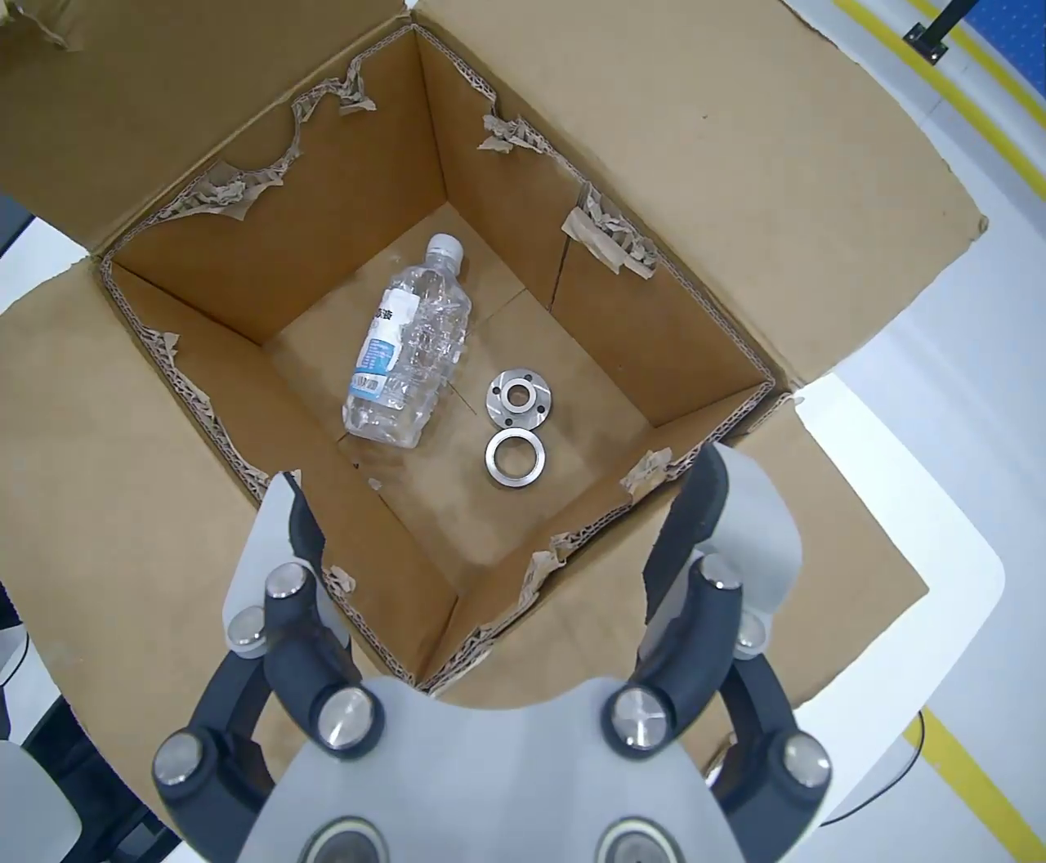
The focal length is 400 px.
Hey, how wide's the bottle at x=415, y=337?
7.4cm.
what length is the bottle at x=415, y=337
18.2cm.
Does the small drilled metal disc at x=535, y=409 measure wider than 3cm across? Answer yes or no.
Yes.
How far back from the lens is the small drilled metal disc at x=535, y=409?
34.8cm.
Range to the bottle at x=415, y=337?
31.4cm.
